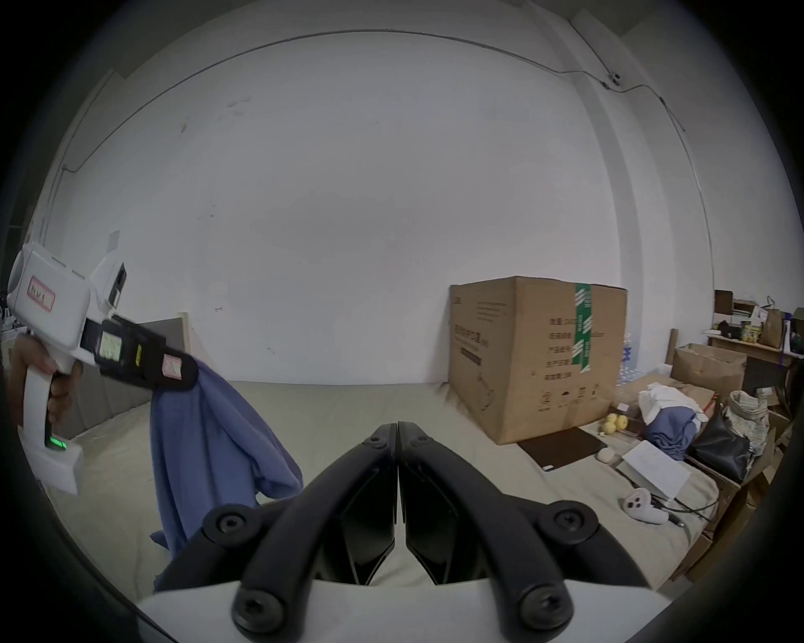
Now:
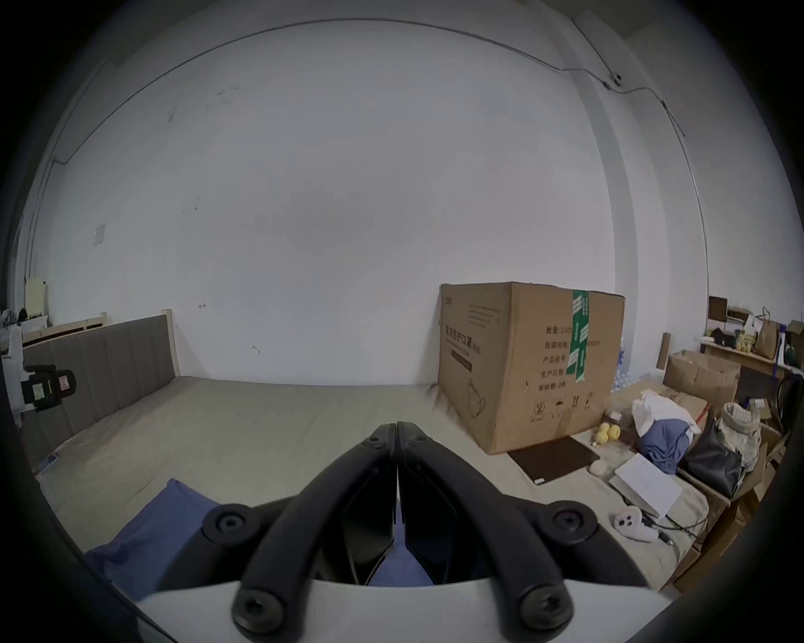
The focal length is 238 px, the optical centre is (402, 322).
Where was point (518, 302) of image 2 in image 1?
[522, 294]
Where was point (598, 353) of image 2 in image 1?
[603, 344]
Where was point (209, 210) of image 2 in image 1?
[223, 217]
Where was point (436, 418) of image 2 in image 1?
[447, 412]
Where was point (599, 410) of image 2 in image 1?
[605, 402]
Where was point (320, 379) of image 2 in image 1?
[333, 378]
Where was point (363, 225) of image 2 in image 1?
[373, 230]
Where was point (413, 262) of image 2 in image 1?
[422, 264]
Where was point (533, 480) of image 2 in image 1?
[542, 467]
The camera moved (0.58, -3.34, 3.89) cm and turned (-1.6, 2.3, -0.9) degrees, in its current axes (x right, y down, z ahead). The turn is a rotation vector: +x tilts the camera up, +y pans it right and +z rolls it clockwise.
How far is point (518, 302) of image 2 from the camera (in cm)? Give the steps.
Match in image 1: (522, 294)
Lens distortion: too large to triangulate
Depth by eye ≈ 54.5 cm
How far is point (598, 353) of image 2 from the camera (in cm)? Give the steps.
Match in image 1: (603, 344)
Lens distortion: too large to triangulate
Depth by eye ≈ 60.4 cm
